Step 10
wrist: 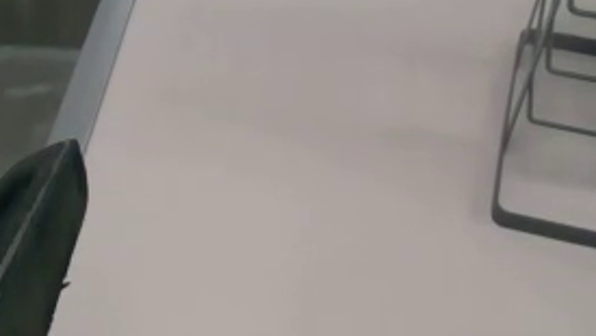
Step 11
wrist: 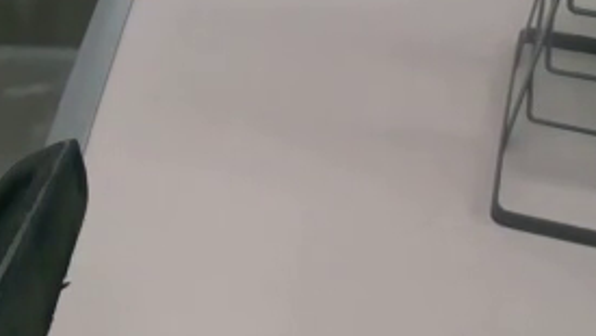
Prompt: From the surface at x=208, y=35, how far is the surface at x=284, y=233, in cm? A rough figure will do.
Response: From the surface at x=208, y=35 to the surface at x=284, y=233 it is 15 cm.

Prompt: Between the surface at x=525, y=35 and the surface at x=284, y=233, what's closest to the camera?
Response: Between the surface at x=525, y=35 and the surface at x=284, y=233, the one closer to the camera is the surface at x=284, y=233.

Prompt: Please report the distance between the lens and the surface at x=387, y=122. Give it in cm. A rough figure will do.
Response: As far as I can tell, the surface at x=387, y=122 is 38 cm from the camera.

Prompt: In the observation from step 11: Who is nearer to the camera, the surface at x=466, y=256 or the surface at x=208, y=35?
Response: Checking the surface at x=466, y=256 against the surface at x=208, y=35, the one with less depth is the surface at x=466, y=256.

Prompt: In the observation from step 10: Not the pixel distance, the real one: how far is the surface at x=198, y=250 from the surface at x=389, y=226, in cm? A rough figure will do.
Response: The vector from the surface at x=198, y=250 to the surface at x=389, y=226 has a length of 9 cm.

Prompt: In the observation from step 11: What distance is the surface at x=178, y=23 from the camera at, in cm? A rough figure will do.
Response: The range from the camera to the surface at x=178, y=23 is 43 cm.

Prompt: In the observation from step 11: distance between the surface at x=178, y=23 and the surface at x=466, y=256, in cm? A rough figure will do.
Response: The real-world distance between the surface at x=178, y=23 and the surface at x=466, y=256 is approximately 23 cm.

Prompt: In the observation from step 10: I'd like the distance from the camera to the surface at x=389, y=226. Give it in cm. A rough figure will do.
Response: The depth at the surface at x=389, y=226 is 33 cm.

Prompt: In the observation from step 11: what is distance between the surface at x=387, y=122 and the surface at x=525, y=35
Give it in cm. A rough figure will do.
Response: Going straight from the surface at x=387, y=122 to the surface at x=525, y=35 covers 12 cm.

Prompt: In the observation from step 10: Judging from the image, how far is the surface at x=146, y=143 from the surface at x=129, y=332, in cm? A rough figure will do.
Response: The straight-line distance between the surface at x=146, y=143 and the surface at x=129, y=332 is 11 cm.

